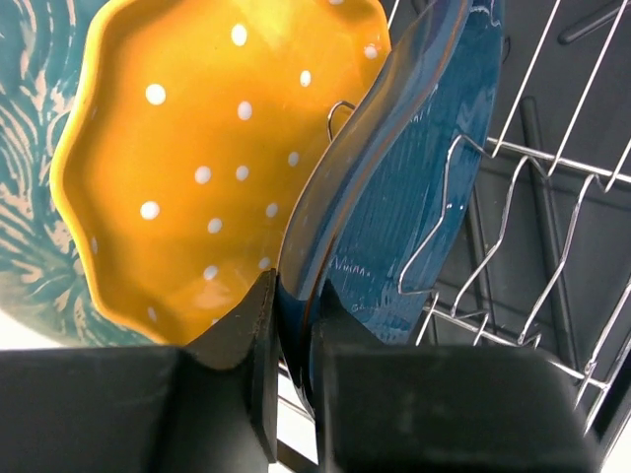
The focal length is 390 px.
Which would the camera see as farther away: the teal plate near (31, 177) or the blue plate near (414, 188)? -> the blue plate
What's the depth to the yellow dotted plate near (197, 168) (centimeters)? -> 16.7 centimeters
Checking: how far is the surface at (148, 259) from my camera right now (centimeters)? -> 16.5 centimeters
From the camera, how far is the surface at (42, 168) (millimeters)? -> 140 millimeters
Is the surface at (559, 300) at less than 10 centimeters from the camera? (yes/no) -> no
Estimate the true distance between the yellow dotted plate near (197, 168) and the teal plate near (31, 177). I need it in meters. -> 0.059 meters
